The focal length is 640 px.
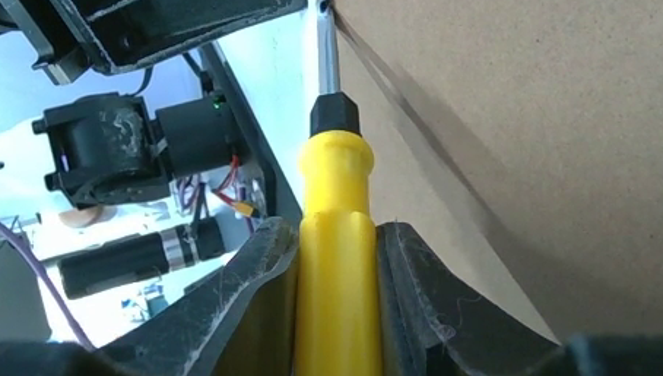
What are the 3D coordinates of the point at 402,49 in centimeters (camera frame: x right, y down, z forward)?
(1.9, -3.7, 16.9)

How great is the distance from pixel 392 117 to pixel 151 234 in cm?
81.5

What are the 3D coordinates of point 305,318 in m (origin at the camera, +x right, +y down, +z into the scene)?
(-0.005, 0.023, 0.117)

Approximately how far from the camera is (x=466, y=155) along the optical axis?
0.503ft

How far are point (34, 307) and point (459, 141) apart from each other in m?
1.19

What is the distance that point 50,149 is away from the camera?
18.61 inches

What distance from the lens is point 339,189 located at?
0.14m

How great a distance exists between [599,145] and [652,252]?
1.9 cm

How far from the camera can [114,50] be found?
0.750 feet

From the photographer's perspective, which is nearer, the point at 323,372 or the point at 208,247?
the point at 323,372

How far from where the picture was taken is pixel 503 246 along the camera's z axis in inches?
5.90

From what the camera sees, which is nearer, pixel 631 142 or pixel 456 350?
pixel 456 350

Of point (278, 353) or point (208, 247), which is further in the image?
point (208, 247)

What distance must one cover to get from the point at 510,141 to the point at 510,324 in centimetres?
5.7

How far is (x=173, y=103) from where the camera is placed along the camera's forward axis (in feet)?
1.94

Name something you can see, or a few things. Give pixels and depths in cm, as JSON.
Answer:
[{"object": "yellow screwdriver", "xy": [338, 286], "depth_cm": 12.0}]

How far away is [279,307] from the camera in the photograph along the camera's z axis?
105mm

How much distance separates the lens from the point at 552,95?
0.11 m
